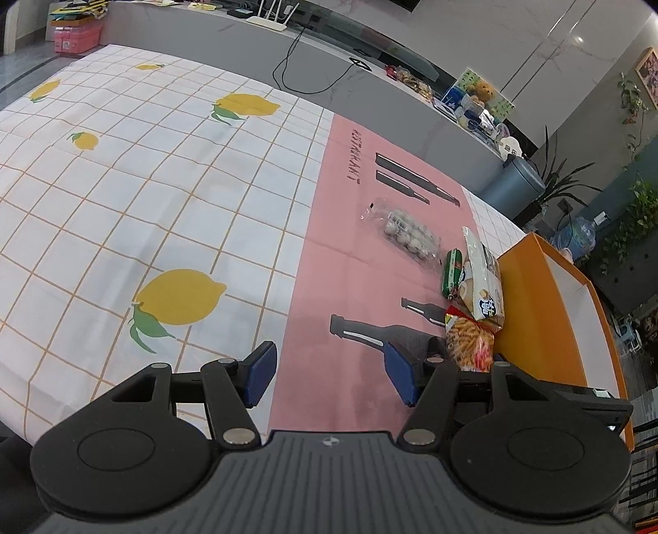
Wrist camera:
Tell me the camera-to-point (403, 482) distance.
1.8in
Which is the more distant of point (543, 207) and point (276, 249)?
Point (543, 207)
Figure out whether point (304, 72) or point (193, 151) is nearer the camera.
Point (193, 151)
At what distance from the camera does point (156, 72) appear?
13.7in
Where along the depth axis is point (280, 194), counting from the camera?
12.3in
